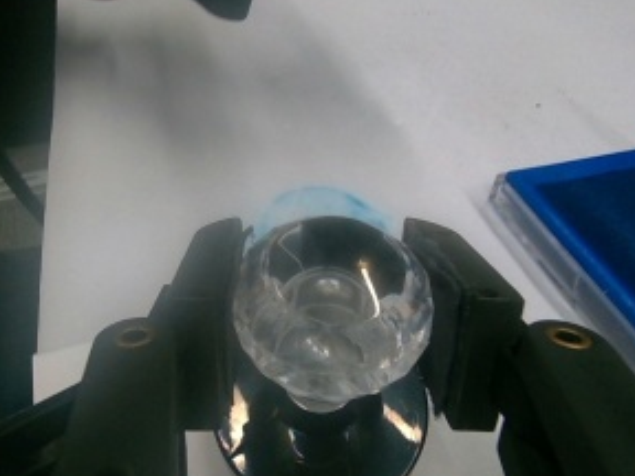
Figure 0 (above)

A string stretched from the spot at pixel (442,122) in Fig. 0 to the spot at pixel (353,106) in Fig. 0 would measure 45 mm.
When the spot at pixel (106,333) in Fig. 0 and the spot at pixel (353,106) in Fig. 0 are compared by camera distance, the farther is the spot at pixel (353,106) in Fig. 0.
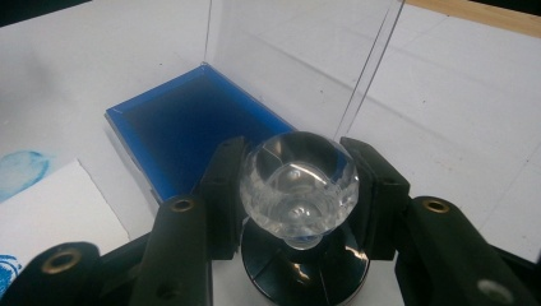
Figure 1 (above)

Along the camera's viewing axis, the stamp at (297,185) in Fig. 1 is 81 mm out.
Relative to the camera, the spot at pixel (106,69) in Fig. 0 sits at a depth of 265 mm.
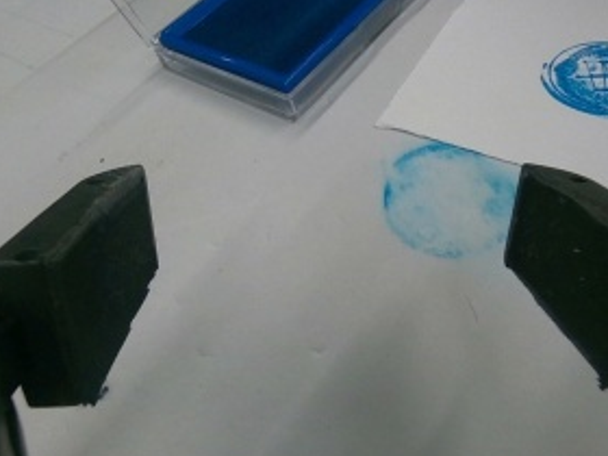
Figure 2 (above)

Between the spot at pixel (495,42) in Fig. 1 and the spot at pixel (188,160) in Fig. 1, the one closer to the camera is the spot at pixel (188,160) in Fig. 1.
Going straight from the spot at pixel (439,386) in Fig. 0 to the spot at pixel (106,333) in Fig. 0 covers 56 mm.
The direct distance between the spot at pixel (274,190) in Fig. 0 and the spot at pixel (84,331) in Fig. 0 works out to 93 mm.
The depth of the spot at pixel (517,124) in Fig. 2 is 173 mm.
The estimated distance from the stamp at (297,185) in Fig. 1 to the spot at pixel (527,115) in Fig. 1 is 194 mm.
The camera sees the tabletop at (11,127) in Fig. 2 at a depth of 234 mm.
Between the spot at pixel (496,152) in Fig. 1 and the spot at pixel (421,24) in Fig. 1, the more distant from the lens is the spot at pixel (421,24) in Fig. 1.
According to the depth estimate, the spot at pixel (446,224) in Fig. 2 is 155 mm from the camera.
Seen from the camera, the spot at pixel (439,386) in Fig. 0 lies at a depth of 85 mm.
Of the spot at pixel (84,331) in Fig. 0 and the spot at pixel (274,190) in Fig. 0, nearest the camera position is the spot at pixel (84,331) in Fig. 0.
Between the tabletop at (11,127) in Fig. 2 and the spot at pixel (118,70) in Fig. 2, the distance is 59 mm.
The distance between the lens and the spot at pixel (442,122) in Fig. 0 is 243 mm.
